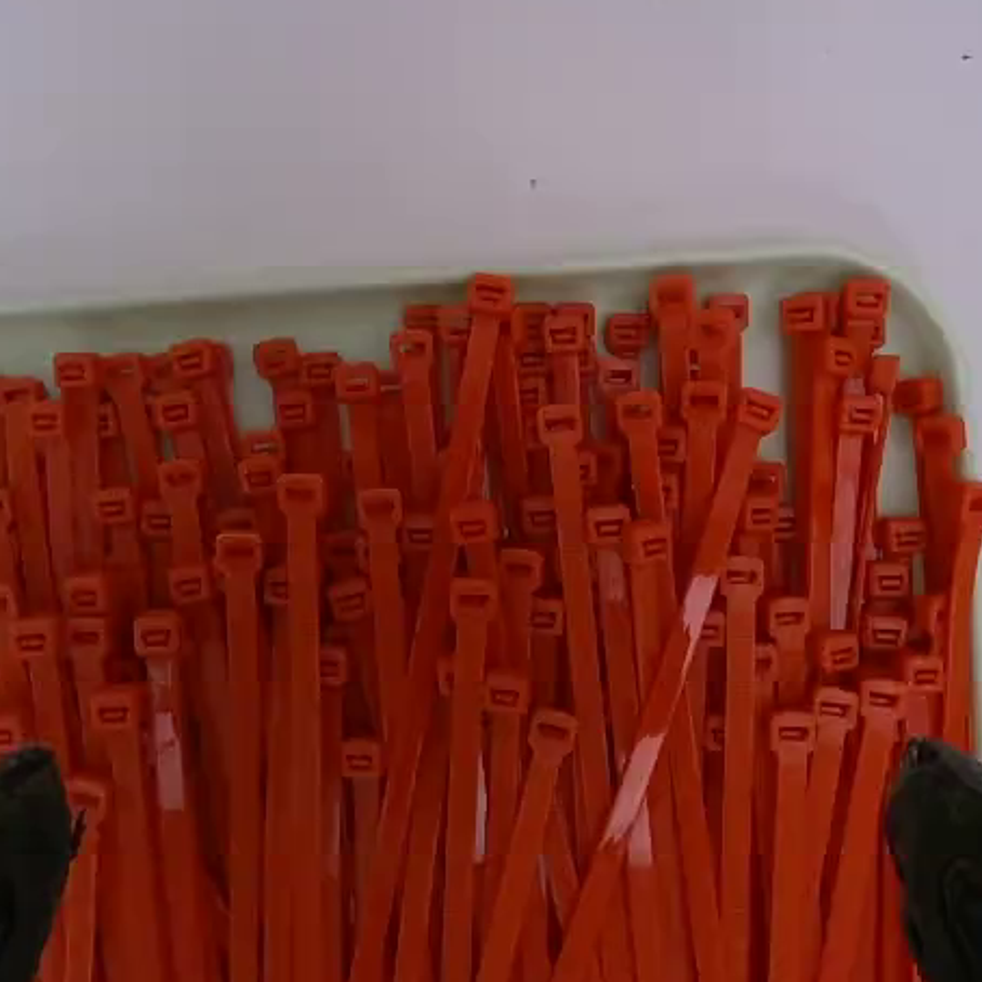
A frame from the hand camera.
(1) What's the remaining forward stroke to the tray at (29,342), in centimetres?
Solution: 11.6 cm or so.
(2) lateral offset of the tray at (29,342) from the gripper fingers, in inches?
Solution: Around 4.0 in to the left.
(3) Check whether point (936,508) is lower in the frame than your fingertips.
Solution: No.
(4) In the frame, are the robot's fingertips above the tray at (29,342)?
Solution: No.
